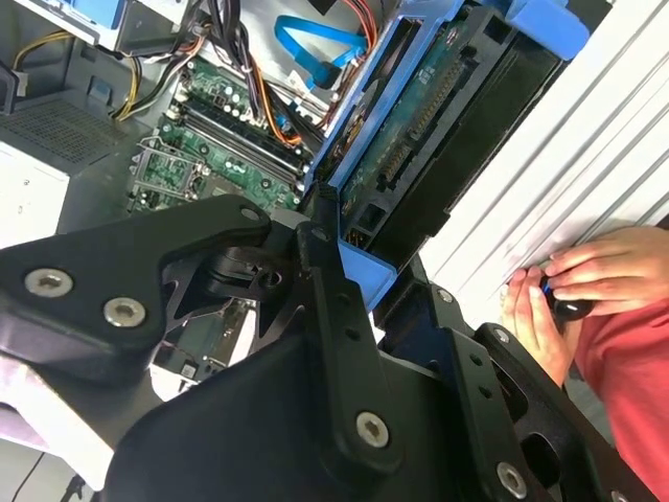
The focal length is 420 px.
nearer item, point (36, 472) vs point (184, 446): point (184, 446)
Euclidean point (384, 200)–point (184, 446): 9 centimeters
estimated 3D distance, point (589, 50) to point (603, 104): 6 centimeters
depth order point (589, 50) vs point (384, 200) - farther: point (589, 50)
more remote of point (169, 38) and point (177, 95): point (177, 95)
